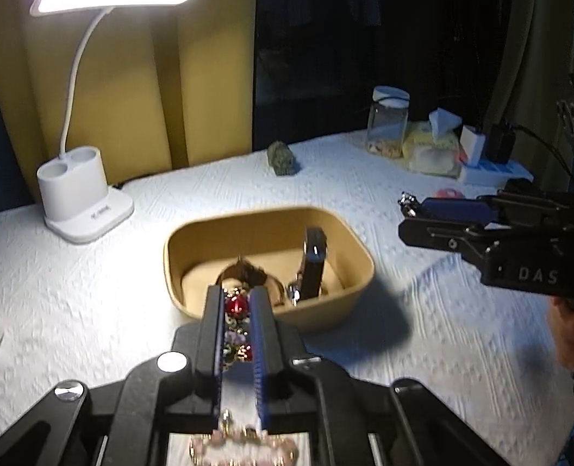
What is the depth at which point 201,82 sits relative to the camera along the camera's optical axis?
414mm

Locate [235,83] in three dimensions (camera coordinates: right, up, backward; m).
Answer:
(-0.067, 0.210, -0.431)

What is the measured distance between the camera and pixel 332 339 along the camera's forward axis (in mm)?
274

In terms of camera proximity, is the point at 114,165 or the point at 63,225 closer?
the point at 63,225

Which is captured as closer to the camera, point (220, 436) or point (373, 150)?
point (220, 436)

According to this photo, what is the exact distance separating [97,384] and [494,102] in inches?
49.03

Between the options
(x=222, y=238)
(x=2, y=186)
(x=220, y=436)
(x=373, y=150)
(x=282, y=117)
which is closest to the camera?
(x=220, y=436)

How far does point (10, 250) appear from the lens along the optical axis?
0.29 meters

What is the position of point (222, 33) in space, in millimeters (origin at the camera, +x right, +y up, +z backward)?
(-76, 258, -372)

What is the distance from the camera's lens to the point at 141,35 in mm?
338

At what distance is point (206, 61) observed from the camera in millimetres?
394

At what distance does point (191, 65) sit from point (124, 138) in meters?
0.14

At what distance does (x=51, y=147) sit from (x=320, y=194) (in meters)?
0.37

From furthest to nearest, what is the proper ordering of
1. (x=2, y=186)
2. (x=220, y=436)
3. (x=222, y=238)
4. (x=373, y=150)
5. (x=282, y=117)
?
(x=282, y=117) > (x=373, y=150) > (x=2, y=186) > (x=222, y=238) > (x=220, y=436)

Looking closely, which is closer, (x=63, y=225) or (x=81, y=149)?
(x=63, y=225)

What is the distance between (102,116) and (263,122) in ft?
1.04

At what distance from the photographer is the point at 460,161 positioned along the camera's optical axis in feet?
1.66

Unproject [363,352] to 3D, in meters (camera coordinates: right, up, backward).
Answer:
(0.067, -0.100, -0.266)

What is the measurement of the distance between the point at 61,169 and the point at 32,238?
94mm

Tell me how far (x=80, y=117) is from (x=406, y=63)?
2.495 ft

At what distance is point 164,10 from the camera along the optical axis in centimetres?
34.2

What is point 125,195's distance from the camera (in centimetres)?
39.4

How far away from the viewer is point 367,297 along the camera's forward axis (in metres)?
0.31
